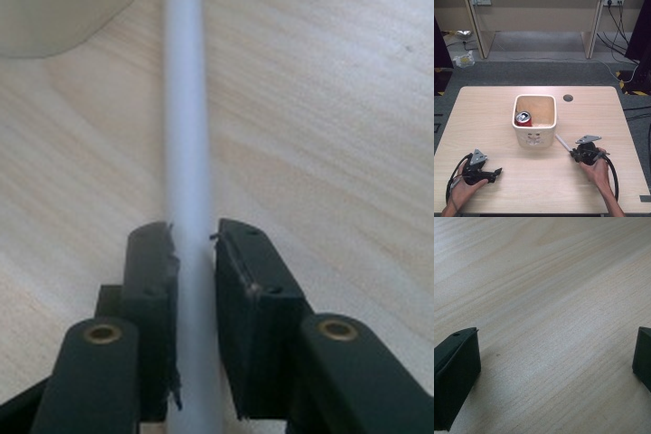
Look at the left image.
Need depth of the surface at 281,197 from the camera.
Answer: 0.128 meters
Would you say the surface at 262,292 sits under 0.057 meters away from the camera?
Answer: no
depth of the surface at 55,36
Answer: 0.137 meters
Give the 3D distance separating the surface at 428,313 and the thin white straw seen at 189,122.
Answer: 0.076 meters
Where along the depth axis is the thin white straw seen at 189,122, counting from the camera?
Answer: 0.121 meters
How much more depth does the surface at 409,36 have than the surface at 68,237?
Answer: 0.041 meters
